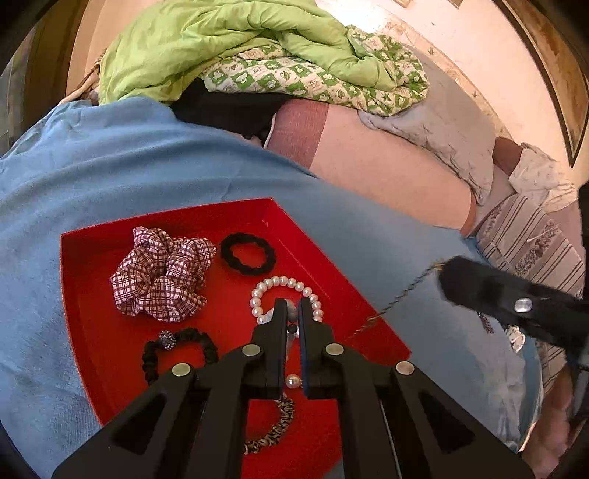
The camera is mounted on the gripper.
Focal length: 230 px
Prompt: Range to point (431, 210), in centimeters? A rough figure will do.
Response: 61 centimeters

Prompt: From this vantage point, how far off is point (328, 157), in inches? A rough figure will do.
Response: 19 inches

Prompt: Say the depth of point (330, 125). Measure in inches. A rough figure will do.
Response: 18 inches

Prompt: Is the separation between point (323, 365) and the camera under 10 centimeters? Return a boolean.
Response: true

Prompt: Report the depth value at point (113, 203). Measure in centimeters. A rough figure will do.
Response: 18 centimeters

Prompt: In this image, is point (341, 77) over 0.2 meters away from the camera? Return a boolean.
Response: true

